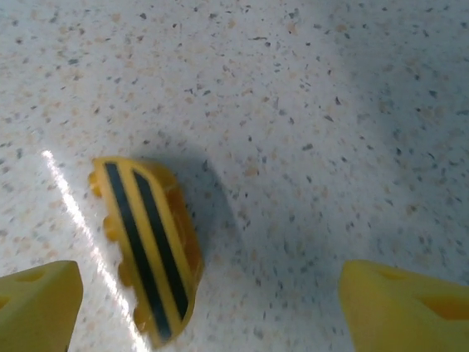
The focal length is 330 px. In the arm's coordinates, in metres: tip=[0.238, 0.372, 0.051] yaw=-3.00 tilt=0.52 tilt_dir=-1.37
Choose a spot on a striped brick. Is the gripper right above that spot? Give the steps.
Striped brick: at (149, 244)
Where the gripper would land: (212, 247)
Error right in the picture ≈ -0.019 m
Error up in the picture ≈ 0.008 m
Picture right, in the arm's axes = (cos(yaw), sin(yaw)) = (cos(-3.00), sin(-3.00)) = (-0.990, -0.141)
Picture up, in the arm's axes = (-sin(yaw), cos(yaw)) = (0.141, -0.990)
Move = error right × picture right + error up × picture up = -0.019 × (-0.990, -0.141) + 0.008 × (0.141, -0.990) = (0.020, -0.005) m
Goal = tip + move = (0.238, 0.372) + (0.020, -0.005) = (0.258, 0.367) m
Length of the move = √(0.020² + (-0.005)²) = 0.021 m
Lined up (within 0.02 m)? 0.021 ≥ 0.02, so no
